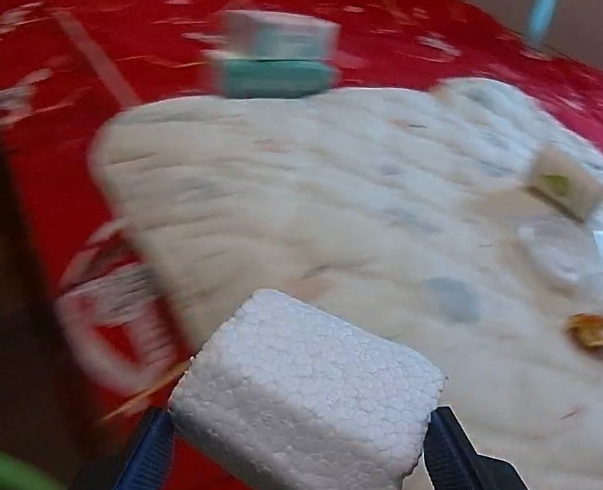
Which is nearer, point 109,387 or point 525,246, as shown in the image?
point 109,387

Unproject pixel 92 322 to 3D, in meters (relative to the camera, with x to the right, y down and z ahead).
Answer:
(-0.170, 0.060, 0.352)

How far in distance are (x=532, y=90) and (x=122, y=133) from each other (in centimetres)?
94.4

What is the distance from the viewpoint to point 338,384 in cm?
10.9

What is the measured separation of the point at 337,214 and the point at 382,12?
1.243 m

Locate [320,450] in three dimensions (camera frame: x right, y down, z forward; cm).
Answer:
(0.4, 4.6, 9.8)

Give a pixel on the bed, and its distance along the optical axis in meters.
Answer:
(373,198), 0.393 meters

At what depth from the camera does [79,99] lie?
597 mm

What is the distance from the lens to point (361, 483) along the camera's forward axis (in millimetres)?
97

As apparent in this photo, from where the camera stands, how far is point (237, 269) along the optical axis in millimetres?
297

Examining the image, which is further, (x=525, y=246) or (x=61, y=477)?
(x=61, y=477)

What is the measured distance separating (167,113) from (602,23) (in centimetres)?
200.5

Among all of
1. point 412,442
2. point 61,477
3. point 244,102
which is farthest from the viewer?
point 61,477

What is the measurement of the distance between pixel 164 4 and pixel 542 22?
1.723 meters

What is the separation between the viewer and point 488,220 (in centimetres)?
42.6

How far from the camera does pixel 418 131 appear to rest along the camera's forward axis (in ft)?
1.801

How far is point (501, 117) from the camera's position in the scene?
0.705 m

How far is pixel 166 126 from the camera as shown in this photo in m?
0.448
